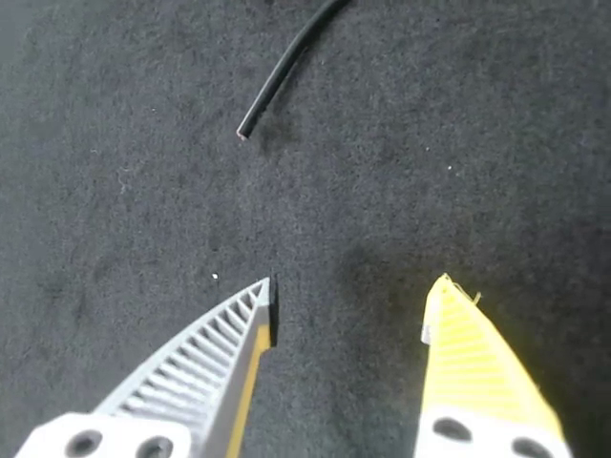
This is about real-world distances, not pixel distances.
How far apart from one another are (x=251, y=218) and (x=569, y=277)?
4.07 inches

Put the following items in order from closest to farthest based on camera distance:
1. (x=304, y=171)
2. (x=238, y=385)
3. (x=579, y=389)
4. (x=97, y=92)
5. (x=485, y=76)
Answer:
1. (x=238, y=385)
2. (x=579, y=389)
3. (x=485, y=76)
4. (x=304, y=171)
5. (x=97, y=92)

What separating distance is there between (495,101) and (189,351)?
11.4cm

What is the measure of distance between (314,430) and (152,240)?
3.86 inches

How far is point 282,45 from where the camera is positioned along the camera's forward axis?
0.169 metres

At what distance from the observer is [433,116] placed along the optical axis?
14.1cm

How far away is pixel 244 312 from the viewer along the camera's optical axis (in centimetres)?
11.2

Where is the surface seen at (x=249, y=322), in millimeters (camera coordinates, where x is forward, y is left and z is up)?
(106, 11, -24)

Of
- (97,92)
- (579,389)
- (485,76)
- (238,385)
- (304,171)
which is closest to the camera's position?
(238,385)

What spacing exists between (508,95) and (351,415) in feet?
0.364

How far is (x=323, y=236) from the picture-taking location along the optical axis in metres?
0.151

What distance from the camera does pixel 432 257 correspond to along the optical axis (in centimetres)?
13.6

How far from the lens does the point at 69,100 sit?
8.44 inches

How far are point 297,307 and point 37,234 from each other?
0.462 feet

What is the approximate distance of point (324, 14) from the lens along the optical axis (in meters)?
0.162

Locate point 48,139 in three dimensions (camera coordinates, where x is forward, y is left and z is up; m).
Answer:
(0.217, 0.123, 0.042)

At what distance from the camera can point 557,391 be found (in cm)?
11.8

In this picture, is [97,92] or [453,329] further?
[97,92]

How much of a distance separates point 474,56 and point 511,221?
54 millimetres

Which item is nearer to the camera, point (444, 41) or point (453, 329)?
point (453, 329)

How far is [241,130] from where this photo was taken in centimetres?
16.7

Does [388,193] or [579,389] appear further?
[388,193]

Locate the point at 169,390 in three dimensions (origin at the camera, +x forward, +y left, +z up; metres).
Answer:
(0.086, 0.025, -0.033)
